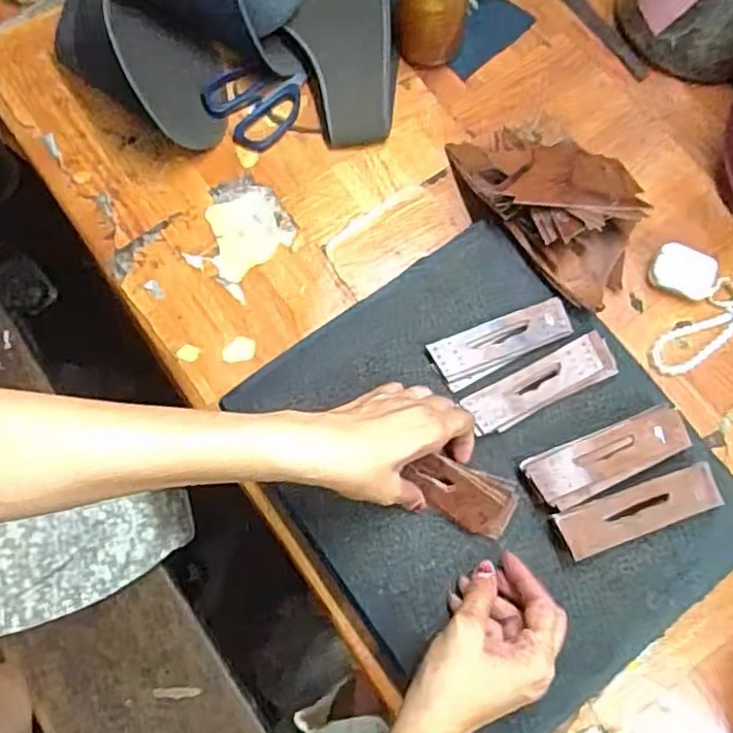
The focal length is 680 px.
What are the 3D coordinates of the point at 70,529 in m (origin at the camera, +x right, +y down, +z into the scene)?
(-0.345, 0.190, 0.789)

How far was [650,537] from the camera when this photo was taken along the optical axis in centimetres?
50.6

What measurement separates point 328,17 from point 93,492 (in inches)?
21.90

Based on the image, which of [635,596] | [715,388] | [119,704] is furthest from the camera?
[119,704]

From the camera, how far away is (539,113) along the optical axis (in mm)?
642

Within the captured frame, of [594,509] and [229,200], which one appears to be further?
[229,200]

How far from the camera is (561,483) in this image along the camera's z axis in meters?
0.497

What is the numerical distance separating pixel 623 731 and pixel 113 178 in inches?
24.53

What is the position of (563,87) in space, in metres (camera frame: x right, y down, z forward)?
(0.188, -0.267, 0.646)

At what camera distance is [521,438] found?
0.525m

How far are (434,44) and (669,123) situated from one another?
0.757 ft

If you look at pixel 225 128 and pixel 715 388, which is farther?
pixel 225 128

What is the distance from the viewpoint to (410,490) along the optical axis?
0.475 metres

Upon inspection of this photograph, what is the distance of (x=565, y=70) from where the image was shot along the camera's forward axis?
65.1 centimetres

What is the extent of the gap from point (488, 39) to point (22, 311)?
0.880 meters

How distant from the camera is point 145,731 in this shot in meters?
0.733

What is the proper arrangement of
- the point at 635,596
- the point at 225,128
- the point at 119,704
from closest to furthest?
the point at 635,596 → the point at 225,128 → the point at 119,704

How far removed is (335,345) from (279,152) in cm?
20.3

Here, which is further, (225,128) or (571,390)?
(225,128)

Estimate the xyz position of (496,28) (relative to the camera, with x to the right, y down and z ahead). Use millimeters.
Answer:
(127, -330, 661)

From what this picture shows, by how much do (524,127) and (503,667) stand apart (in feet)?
1.546

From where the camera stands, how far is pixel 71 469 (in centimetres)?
36.0

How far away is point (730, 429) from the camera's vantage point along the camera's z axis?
0.561 meters
